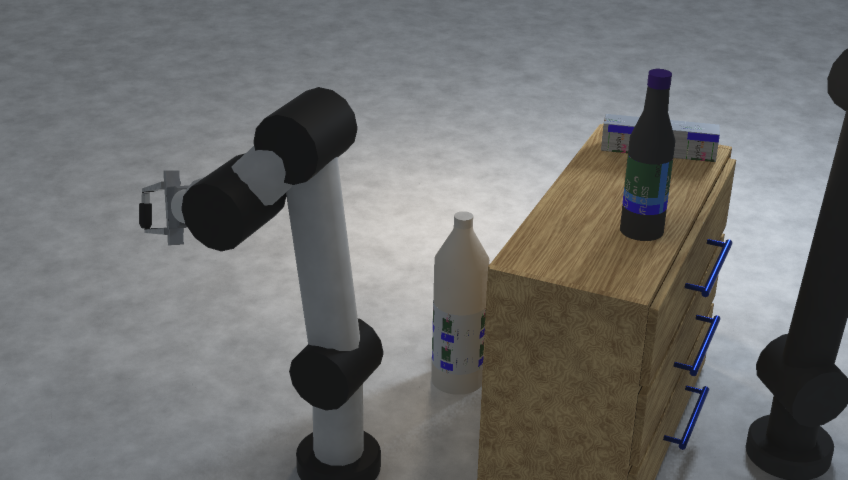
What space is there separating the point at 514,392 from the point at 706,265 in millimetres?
400

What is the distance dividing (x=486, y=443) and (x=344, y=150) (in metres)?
0.458

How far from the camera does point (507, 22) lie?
3675 millimetres

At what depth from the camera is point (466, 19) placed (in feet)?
12.111

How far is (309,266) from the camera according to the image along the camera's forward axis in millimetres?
1704

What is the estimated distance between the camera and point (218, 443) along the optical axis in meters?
1.952

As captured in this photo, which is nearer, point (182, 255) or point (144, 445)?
point (144, 445)

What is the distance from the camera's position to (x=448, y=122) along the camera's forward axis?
9.971ft

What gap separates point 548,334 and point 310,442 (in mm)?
463

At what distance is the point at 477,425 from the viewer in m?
2.004

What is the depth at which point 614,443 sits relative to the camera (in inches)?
65.95

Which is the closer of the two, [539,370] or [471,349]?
[539,370]

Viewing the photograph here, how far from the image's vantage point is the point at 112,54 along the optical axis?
11.126 feet

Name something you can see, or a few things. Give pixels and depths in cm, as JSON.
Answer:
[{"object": "plug", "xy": [145, 211], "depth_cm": 183.8}]

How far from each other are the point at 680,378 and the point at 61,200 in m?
1.402

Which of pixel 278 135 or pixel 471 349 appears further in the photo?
pixel 471 349

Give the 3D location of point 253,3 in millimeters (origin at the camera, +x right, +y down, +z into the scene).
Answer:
(-512, -711, 3781)

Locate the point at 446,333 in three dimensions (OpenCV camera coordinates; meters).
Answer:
(0.036, 0.150, 2.023)
